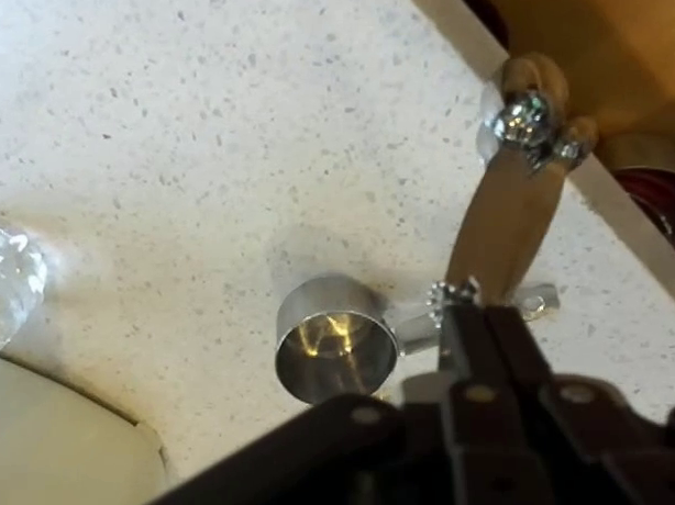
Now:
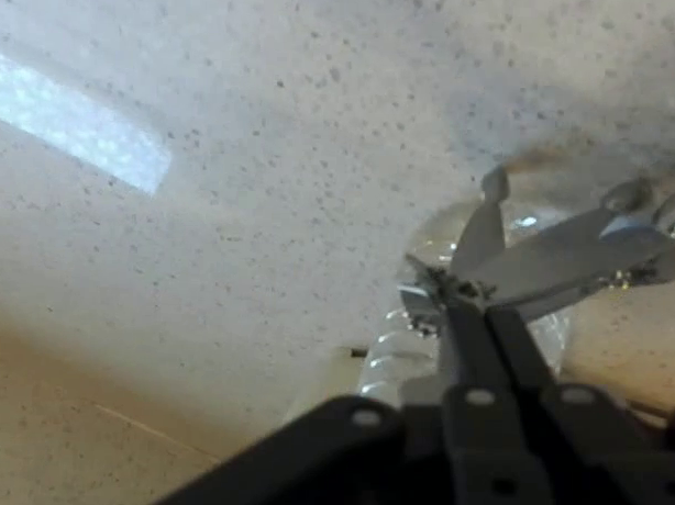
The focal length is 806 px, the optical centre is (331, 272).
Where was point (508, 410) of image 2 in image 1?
on the gripper
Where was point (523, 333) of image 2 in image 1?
on the gripper
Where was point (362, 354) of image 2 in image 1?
out of view
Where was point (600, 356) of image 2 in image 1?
[80, 359]
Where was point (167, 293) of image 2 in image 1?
out of view
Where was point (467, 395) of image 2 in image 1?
on the gripper
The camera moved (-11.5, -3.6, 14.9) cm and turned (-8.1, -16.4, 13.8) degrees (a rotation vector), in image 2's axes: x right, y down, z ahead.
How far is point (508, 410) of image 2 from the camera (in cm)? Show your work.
Same point in image 1: it moves with the camera, so can't triangulate
Depth ≈ 12.4 cm
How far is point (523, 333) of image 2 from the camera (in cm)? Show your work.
Same point in image 1: it moves with the camera, so can't triangulate
Depth ≈ 15.4 cm
